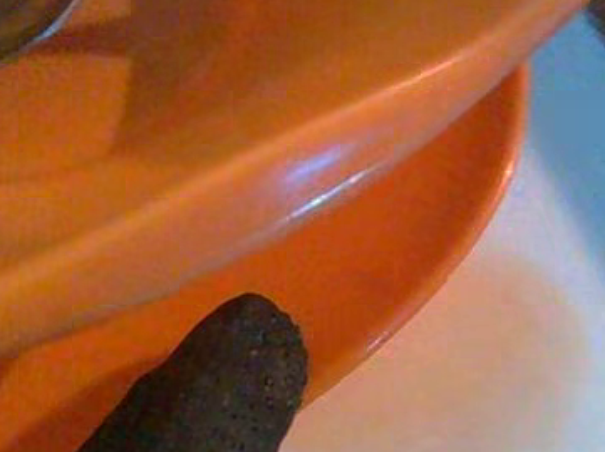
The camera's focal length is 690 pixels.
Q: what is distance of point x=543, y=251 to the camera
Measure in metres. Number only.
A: 0.135
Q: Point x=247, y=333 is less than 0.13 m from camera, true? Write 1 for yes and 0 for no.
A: 1
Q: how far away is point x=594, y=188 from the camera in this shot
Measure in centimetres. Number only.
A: 14.3
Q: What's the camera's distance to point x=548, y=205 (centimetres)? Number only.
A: 14.0
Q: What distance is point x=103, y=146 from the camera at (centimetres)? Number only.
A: 13.1
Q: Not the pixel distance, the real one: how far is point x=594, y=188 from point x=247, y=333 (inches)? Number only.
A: 3.7
